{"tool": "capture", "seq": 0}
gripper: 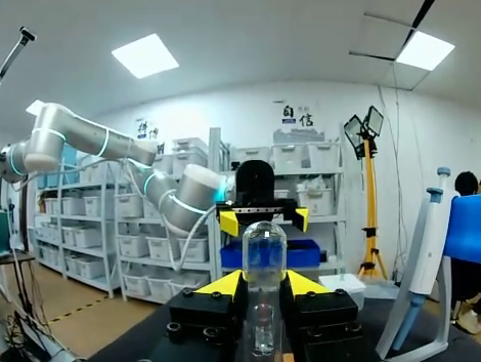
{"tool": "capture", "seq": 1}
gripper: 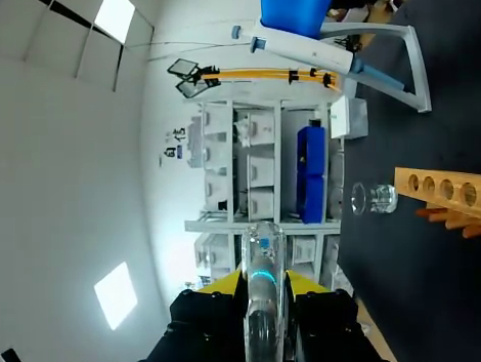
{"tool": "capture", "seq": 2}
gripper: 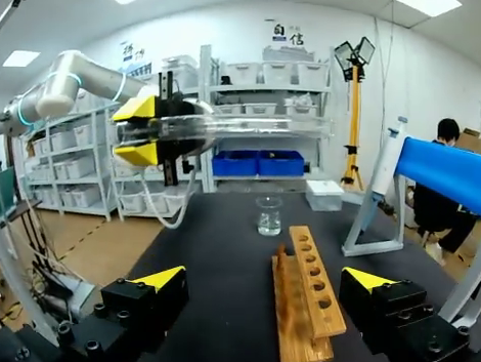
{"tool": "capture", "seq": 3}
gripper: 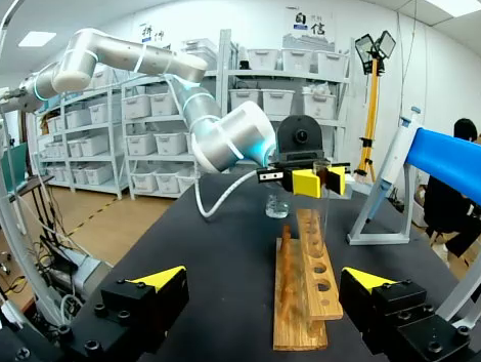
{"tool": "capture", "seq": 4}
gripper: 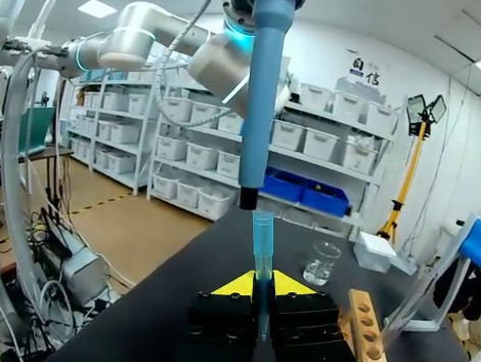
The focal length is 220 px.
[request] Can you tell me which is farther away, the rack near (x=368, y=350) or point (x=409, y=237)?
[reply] Point (x=409, y=237)
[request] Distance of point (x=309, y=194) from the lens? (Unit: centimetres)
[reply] 176 centimetres
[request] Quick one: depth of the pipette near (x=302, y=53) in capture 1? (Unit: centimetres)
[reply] 21 centimetres
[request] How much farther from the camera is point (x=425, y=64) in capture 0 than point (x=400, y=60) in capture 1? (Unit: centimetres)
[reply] 128 centimetres
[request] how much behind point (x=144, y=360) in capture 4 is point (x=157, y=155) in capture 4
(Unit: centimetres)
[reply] 212 centimetres
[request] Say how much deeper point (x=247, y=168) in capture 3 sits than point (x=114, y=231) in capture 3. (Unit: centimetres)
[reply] 53 centimetres
